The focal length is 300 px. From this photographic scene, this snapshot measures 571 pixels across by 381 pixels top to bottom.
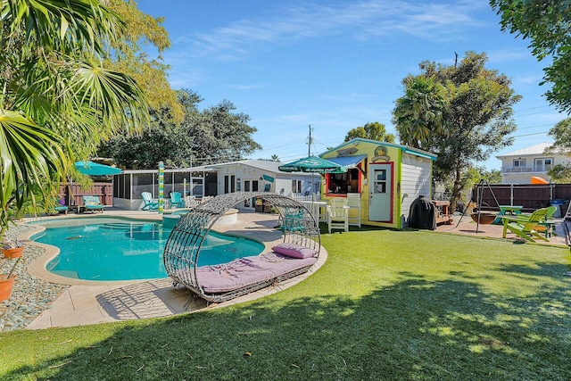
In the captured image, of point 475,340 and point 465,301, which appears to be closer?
point 475,340

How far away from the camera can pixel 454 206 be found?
56.9 ft

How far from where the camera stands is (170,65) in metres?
13.0

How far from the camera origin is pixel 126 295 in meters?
4.70

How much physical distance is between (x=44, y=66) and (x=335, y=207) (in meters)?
9.18

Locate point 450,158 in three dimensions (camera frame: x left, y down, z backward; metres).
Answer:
(-9.06, -1.77, -16.45)

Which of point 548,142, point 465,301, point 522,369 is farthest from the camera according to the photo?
point 548,142

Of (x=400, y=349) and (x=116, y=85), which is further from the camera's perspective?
(x=116, y=85)

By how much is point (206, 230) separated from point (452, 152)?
15899 millimetres

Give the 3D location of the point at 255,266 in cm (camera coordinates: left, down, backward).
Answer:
(56, 141, -556)

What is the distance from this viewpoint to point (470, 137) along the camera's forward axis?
15883 millimetres

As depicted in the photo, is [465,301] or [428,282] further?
[428,282]

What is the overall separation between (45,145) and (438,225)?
527 inches

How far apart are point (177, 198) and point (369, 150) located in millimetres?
13316

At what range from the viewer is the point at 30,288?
4965 mm

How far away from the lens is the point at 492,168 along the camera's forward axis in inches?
1379

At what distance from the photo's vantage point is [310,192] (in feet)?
68.5

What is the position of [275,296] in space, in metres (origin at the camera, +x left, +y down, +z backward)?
(0.16, 1.66, -4.68)

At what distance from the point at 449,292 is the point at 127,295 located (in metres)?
5.14

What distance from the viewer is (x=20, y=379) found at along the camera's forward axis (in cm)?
254

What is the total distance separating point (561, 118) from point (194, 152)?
1083 inches

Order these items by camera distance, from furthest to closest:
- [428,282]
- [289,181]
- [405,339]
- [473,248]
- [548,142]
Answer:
[548,142] > [289,181] > [473,248] > [428,282] > [405,339]

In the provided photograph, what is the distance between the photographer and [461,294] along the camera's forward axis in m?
4.71
